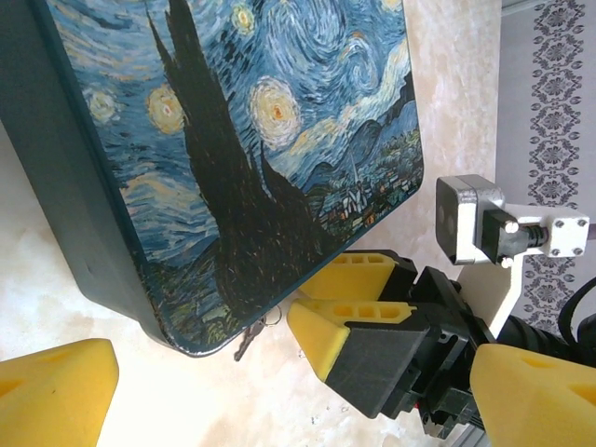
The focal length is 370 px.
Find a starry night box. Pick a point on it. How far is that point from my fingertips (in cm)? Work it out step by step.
Where the fingertips would meet: at (294, 360), depth ≈ 9.4 cm
Starry night box: at (209, 146), depth ≈ 10.2 cm
Ahead = object depth - fingertip depth = 10.2 - 9.4 = 0.8 cm
Right of the fingertips ≈ -2.4 cm
Down from the fingertips ≈ -5.7 cm
Total distance = √(ahead² + right² + down²) = √(0.8² + (-2.4)² + (-5.7)²) = 6.2 cm
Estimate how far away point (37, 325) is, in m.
0.136
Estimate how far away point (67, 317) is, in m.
0.144
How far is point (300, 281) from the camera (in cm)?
13.3
